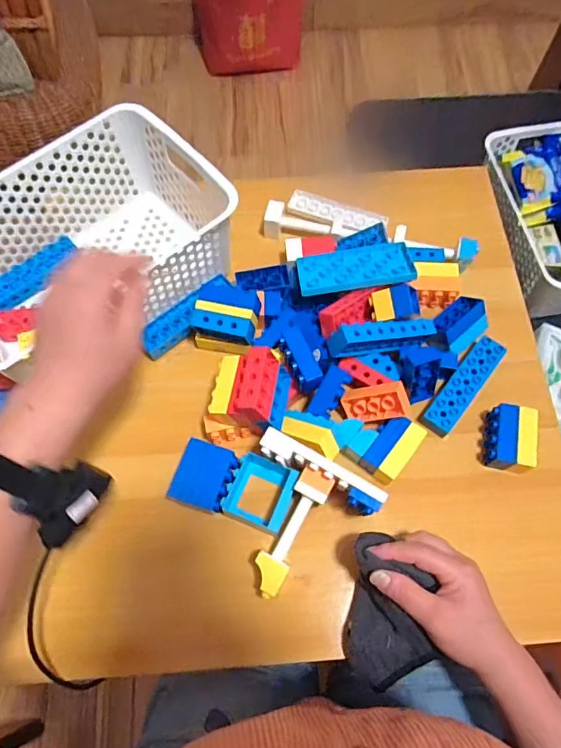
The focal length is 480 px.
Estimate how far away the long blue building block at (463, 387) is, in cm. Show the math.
Endpoints: (497, 341), (430, 430)
Actual span: about 12.3 cm
Apparent span = sqrt((497 - 430)^2 + (430 - 341)^2) = 111 px
Depth = focal length * actual span / apparent span = 480 * 12.3 / 111 = 53.2 cm
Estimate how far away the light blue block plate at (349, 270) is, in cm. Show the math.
Endpoints: (297, 279), (412, 260)
Actual span: about 13.2 cm
Apparent span = sqrt((412 - 297)^2 + (279 - 260)^2) = 117 px
Depth = focal length * actual span / apparent span = 480 * 13.2 / 117 = 54.2 cm
